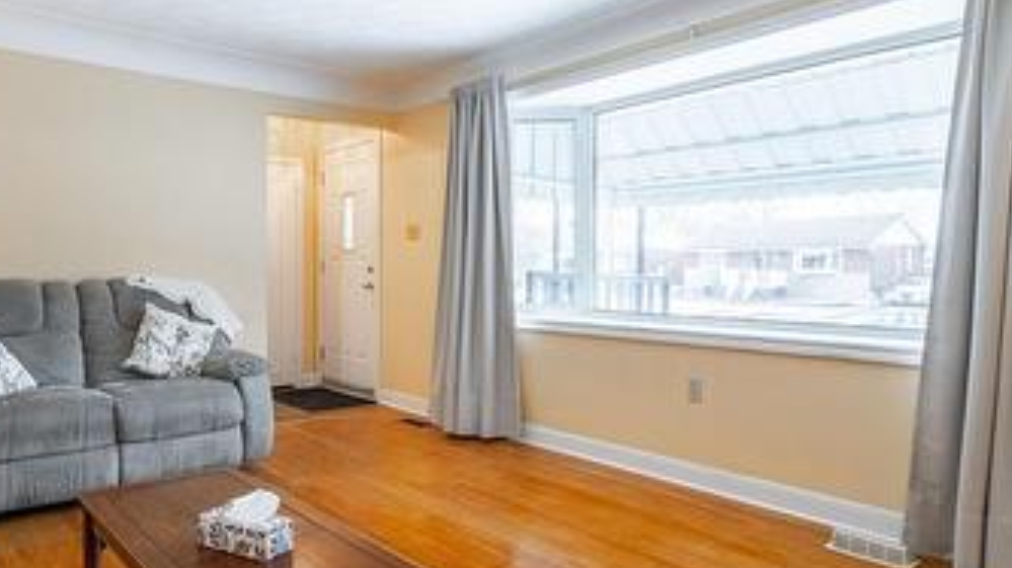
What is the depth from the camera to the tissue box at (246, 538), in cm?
164.9
